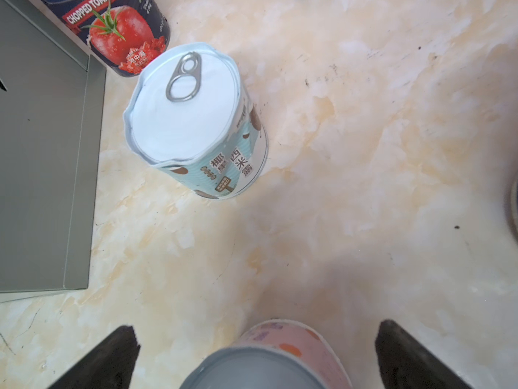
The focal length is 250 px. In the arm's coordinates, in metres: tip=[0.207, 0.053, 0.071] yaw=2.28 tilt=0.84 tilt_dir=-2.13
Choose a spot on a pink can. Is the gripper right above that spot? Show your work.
Pink can: at (267, 383)
Spot straight below the gripper: (285, 315)
Offset right in the picture ≈ 0.005 m (as if seen from straight overhead; perspective puts the point's pixel left of the landing spot)
Offset up in the picture ≈ -0.015 m
Picture right, in the arm's axes = (cos(yaw), sin(yaw)) = (cos(2.28), sin(2.28)) = (-0.651, 0.759)
Picture up, in the arm's axes = (-sin(yaw), cos(yaw)) = (-0.759, -0.651)
Move = offset right · picture right + offset up · picture up = 0.005 · (-0.651, 0.759) + (-0.015) · (-0.759, -0.651) = (0.008, 0.014) m
Target = tip + move = (0.207, 0.053) + (0.008, 0.014) = (0.215, 0.067) m
Distance to move = √(0.008² + 0.014²) = 0.016 m
Lined up (within 0.02 m)? 0.016 < 0.02, so yes
